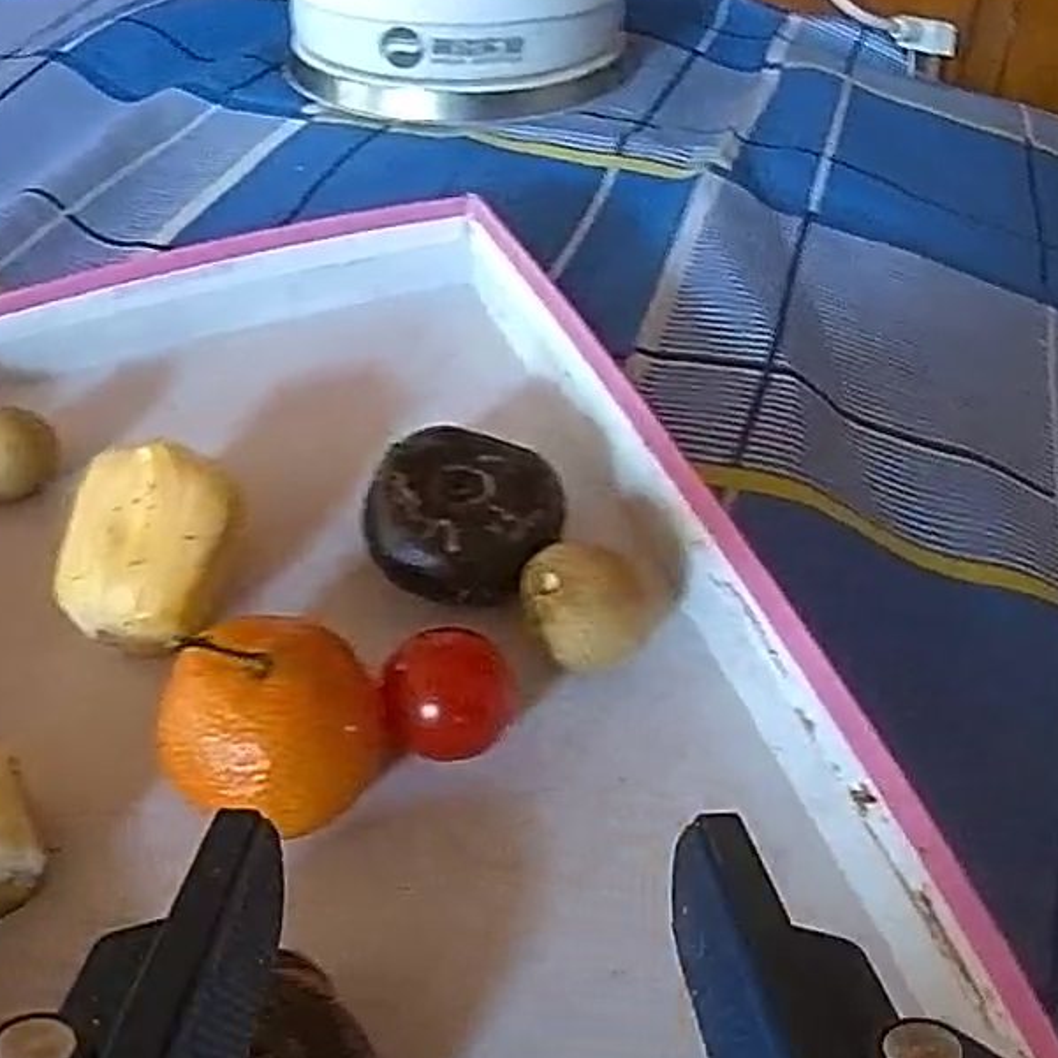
For the dark brown cylindrical chunk near [456, 506], the width is 3.9cm.
Comparing the orange near [270, 712] with the dark brown cylindrical chunk near [456, 506], the object at greater depth is the dark brown cylindrical chunk.
